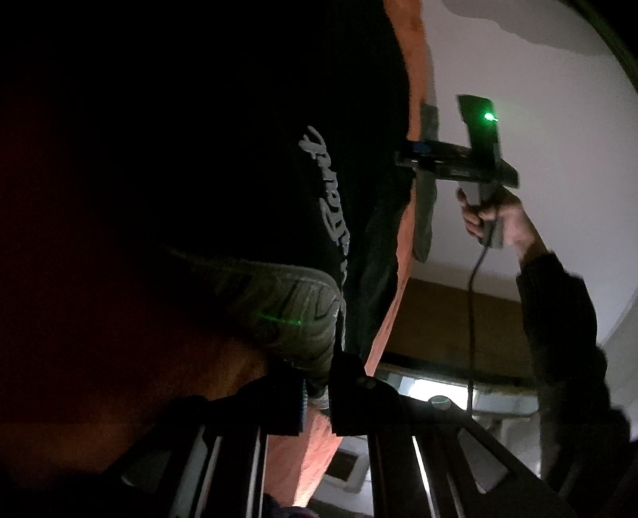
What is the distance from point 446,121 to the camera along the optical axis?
0.79 meters

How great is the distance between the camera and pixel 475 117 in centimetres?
18.5

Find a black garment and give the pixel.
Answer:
(239,139)

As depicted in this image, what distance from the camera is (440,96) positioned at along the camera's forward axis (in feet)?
2.40

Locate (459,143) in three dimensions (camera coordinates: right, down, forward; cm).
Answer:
(61.2, -53.8, 82.9)

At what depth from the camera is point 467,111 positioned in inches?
7.36

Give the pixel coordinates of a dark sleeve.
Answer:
(558, 318)

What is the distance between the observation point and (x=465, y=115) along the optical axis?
0.19 metres

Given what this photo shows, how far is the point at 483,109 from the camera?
177mm

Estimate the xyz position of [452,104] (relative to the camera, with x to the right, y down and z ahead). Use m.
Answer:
(0.557, -0.674, 0.727)

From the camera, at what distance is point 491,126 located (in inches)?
7.12

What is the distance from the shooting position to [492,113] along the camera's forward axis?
0.17 meters
